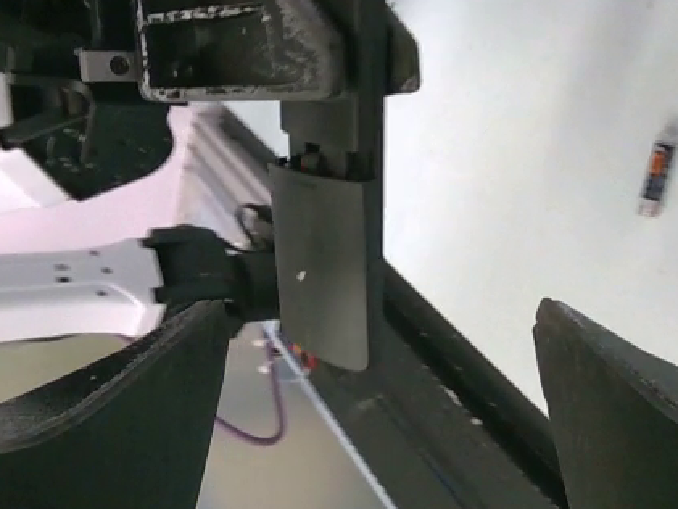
How much farther the surface at (398, 240) is than the surface at (224, 33) from the camera: 31.3 centimeters.
Looking through the camera, the surface at (463, 355) is about 44.8 centimeters away.
Looking at the surface at (163, 264) and the surface at (24, 91), what sits nearer the lens is the surface at (24, 91).
Behind the surface at (305, 158), at a greater camera distance, sits the surface at (387, 300), by 34.5 centimeters.
